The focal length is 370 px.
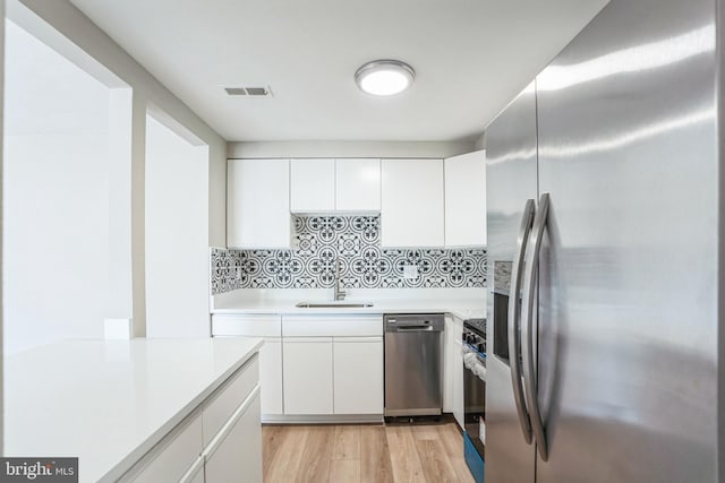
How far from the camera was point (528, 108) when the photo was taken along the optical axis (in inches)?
42.1

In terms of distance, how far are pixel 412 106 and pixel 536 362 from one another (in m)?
1.87

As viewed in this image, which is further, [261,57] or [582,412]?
[261,57]

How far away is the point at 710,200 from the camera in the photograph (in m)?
0.53

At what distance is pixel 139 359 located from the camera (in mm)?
1423

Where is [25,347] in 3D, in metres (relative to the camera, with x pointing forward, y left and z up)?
(3.12, 2.81, -0.89)

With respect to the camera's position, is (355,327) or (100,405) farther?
(355,327)

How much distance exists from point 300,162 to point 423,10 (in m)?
1.83

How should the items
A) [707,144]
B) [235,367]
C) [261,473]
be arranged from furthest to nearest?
[261,473]
[235,367]
[707,144]

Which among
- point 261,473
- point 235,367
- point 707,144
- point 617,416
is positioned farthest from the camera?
point 261,473

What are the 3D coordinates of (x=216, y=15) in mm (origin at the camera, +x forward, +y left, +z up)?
(1469, 573, 892)

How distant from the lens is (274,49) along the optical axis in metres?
1.71

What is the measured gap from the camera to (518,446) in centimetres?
112

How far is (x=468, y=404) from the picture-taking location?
2.15m

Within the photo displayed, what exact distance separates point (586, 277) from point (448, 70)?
149 cm

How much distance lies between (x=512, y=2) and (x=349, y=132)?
5.48ft

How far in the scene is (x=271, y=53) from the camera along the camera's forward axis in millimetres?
1747

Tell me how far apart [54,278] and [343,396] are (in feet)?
8.65

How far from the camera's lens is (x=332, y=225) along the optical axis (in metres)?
3.41

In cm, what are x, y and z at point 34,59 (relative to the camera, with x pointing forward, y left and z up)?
(190, 167, 93)

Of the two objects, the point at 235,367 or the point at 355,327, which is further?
the point at 355,327

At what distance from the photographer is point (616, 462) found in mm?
707

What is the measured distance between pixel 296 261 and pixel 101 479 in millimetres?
2740
